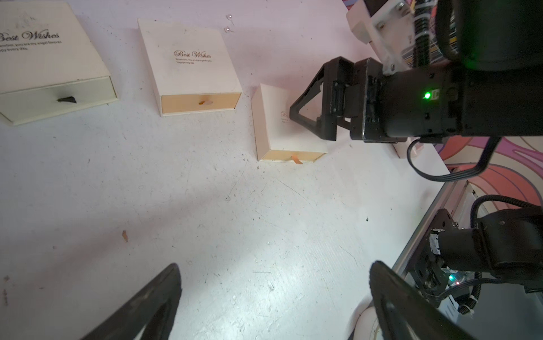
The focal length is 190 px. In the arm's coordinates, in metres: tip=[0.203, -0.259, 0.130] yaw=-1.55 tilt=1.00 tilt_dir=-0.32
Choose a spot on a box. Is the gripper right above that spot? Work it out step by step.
Box: at (196, 83)
Where the gripper would land: (218, 270)
Offset right in the image ~ -0.054 m
Offset up in the image ~ 0.172 m
Image right, in the arm's axes = (cos(yaw), sin(yaw)) = (cos(-1.55), sin(-1.55)) = (0.021, -1.000)
Image up, in the arm's axes = (-sin(yaw), cos(yaw)) = (1.000, 0.021)
Move = offset right * image right + offset up * image up = -0.054 * (0.021, -1.000) + 0.172 * (1.000, 0.021) = (0.171, 0.058) m
Goal = tip + move = (0.203, -0.259) + (0.171, 0.058) = (0.374, -0.201) m
Length of the move = sqrt(0.171**2 + 0.058**2) = 0.181 m
Lined up (within 0.02 m)? 0.181 >= 0.02, so no
